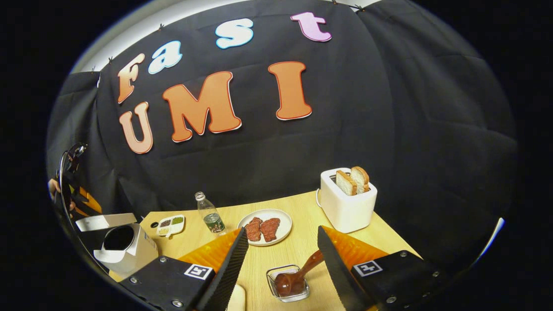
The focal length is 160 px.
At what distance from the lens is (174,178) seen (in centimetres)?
77.7

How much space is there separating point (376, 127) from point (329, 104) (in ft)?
1.04

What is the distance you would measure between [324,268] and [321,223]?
22.2 centimetres

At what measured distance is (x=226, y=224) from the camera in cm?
61.2

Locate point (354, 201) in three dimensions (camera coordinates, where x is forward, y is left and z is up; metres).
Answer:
(0.404, -0.221, -0.146)

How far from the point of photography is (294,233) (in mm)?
505

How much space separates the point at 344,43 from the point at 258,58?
1.593 feet

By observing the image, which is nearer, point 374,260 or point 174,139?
point 374,260

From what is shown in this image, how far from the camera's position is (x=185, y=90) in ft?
2.01

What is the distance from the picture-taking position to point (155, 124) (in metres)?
0.65

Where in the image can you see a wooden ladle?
(288, 282)

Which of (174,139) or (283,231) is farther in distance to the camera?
(174,139)

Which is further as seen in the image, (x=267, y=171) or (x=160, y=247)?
(x=267, y=171)

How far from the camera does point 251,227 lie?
0.55m

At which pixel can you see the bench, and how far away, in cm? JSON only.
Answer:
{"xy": [302, 255], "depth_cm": 40.0}

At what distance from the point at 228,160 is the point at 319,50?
789 mm

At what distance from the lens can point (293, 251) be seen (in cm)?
42.4

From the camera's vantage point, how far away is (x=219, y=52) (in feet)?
1.88

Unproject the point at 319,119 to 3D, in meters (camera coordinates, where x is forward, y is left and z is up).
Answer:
(0.743, -0.205, 0.198)
